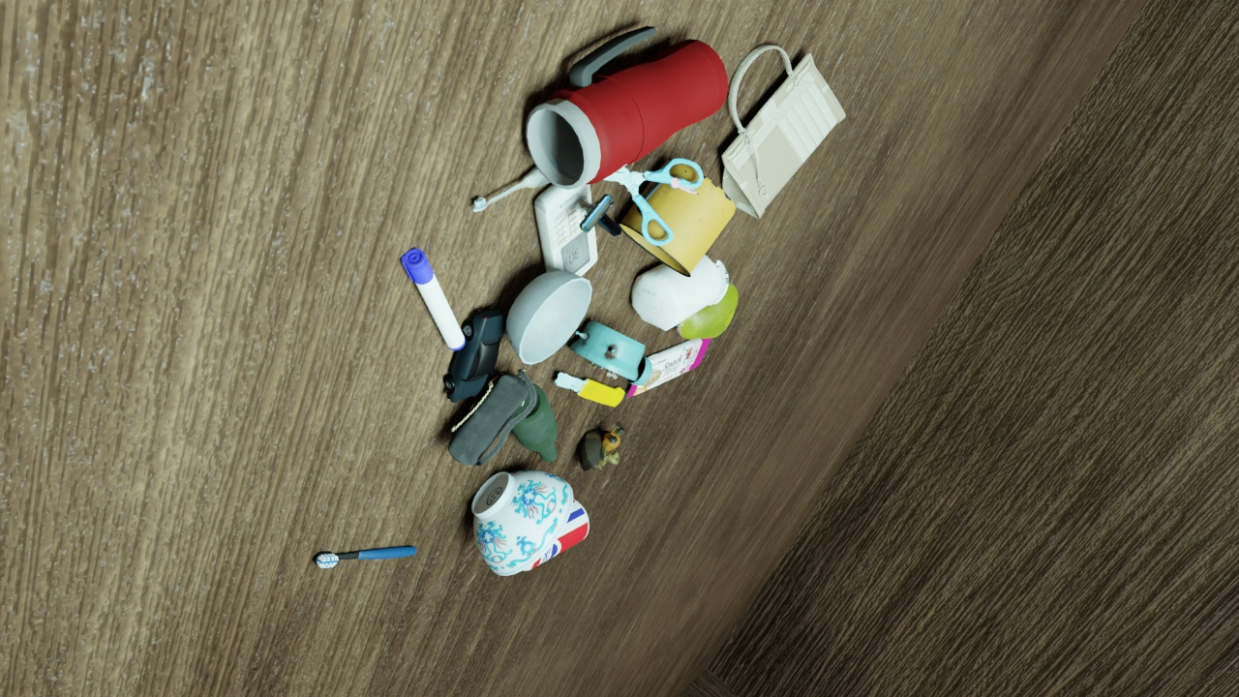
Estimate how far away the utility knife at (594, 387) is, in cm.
118.0
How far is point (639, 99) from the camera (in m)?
0.763
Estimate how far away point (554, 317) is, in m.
0.887
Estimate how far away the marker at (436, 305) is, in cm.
81.9
